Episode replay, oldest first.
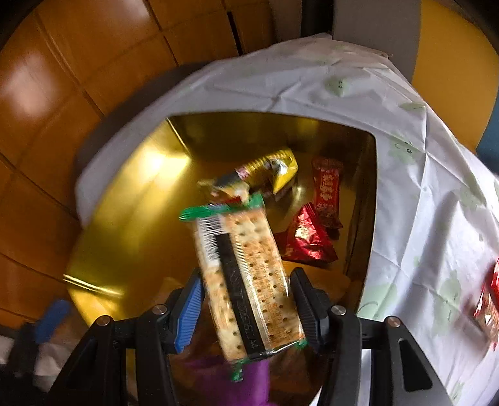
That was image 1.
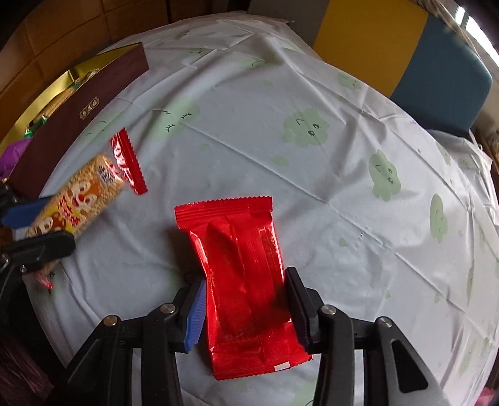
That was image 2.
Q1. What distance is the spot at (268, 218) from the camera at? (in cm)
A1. 11.9cm.

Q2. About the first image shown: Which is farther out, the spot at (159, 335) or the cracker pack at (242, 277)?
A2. The cracker pack at (242, 277).

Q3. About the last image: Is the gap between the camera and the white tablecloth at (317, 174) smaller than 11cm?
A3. No.

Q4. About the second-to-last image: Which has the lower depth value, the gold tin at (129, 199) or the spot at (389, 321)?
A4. The spot at (389, 321).

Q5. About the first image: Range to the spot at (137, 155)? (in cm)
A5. 23.2cm.

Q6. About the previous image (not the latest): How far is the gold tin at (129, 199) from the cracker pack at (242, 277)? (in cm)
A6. 21.7cm.

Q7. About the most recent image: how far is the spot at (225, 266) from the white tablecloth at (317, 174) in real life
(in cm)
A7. 10.7cm.

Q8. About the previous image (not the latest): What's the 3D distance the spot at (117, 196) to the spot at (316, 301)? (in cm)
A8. 25.3cm.

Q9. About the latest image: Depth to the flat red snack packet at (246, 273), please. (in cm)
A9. 10.3cm.

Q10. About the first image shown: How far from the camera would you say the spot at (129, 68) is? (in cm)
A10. 53.1cm.

